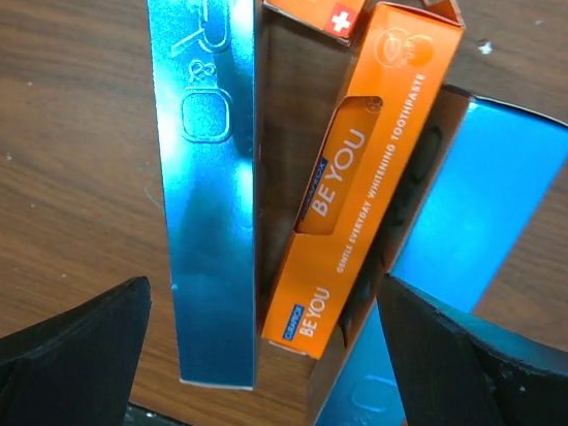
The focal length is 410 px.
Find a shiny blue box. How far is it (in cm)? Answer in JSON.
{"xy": [213, 166], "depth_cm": 16.4}
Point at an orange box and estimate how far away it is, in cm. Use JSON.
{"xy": [356, 187], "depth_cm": 16.8}
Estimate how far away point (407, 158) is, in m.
0.16
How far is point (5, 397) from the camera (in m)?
0.07
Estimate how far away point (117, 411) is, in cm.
11.7
